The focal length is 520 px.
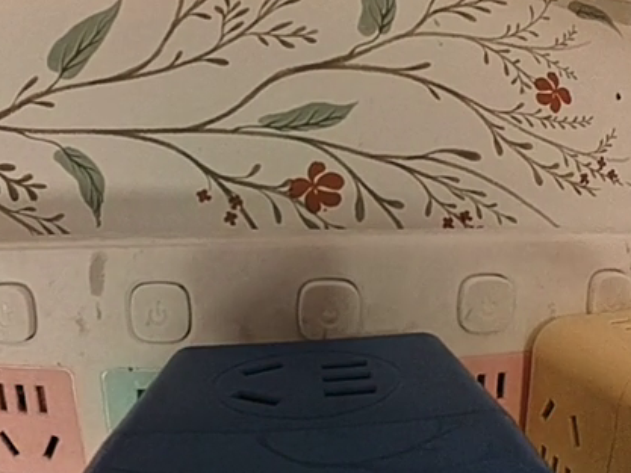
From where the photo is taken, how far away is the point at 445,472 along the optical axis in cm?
5.8

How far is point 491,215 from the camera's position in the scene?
0.526 feet

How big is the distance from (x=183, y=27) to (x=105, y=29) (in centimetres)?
2.6

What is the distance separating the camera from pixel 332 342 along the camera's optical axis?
12.2cm

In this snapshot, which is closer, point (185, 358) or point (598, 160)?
point (185, 358)

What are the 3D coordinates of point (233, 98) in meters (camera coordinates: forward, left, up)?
(0.150, 0.024, 0.041)

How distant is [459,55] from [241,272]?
0.324ft

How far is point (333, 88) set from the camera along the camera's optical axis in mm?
153

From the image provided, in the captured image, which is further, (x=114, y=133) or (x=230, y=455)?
(x=114, y=133)

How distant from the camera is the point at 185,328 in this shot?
12.5 cm

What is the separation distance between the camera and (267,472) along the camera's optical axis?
2.39 inches

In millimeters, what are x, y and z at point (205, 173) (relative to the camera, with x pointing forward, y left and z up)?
(151, 33, 19)

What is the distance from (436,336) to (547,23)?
0.117 m

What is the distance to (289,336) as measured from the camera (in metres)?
0.129

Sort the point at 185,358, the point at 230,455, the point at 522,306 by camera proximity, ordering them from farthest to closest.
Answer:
the point at 522,306 → the point at 185,358 → the point at 230,455

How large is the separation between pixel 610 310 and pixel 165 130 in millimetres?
143

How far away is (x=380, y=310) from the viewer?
0.129m

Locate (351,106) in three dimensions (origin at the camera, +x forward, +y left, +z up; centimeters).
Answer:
(15.4, -1.1, 4.0)

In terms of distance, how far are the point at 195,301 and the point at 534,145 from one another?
11.9 cm

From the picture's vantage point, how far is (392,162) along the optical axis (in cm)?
15.6

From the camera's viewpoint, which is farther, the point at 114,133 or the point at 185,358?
the point at 114,133

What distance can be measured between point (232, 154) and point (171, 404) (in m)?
0.085

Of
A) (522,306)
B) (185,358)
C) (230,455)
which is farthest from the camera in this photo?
(522,306)
